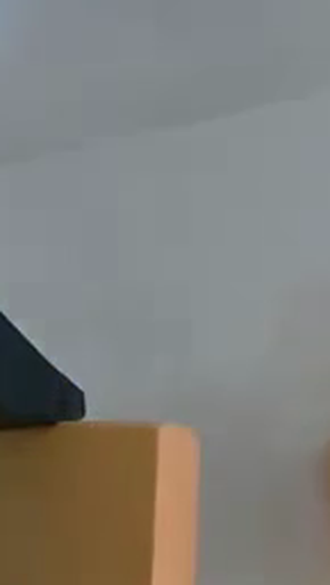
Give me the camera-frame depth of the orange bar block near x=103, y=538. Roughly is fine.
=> The depth of the orange bar block near x=103, y=538 is 8 cm.
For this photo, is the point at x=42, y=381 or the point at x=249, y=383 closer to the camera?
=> In the comparison between the point at x=42, y=381 and the point at x=249, y=383, the closer to the camera is the point at x=42, y=381.
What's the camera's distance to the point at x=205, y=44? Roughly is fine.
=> The distance from the camera to the point at x=205, y=44 is 17 cm.
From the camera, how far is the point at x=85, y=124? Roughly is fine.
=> Seen from the camera, the point at x=85, y=124 lies at a depth of 18 cm.
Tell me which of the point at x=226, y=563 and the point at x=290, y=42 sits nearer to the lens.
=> In the depth comparison of the point at x=226, y=563 and the point at x=290, y=42, the closer one is the point at x=226, y=563.
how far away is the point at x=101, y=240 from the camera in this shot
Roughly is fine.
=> The depth at the point at x=101, y=240 is 18 cm.
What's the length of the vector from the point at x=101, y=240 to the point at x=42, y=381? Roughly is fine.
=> The straight-line distance between the point at x=101, y=240 and the point at x=42, y=381 is 9 cm.
